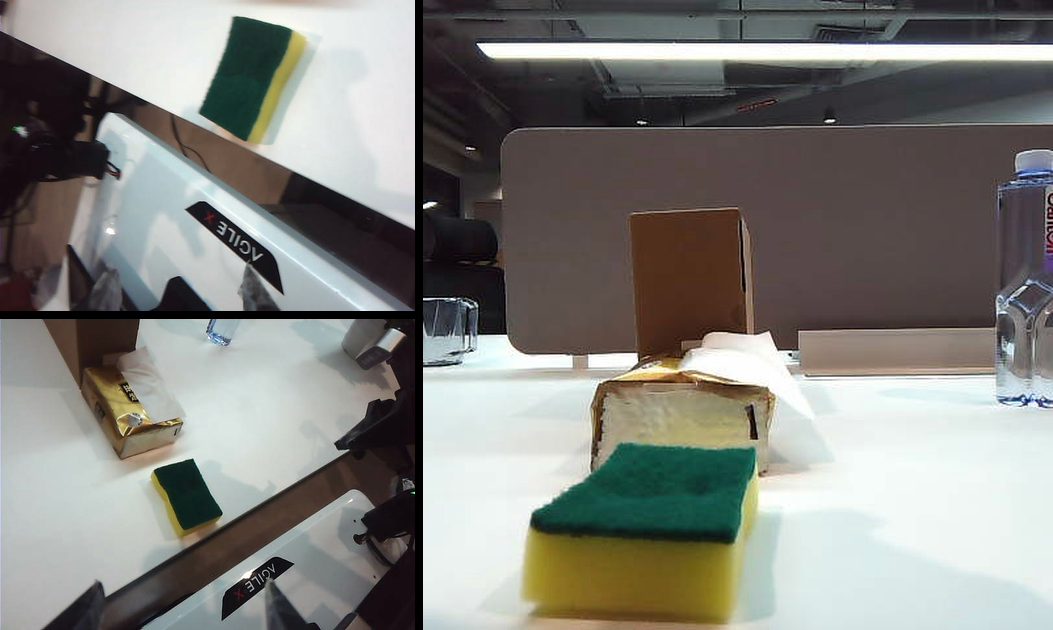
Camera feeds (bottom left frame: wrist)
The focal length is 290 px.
does the sponge located at (x=186, y=496) fall within 740 mm of gripper tips
True or false?
Answer:
True.
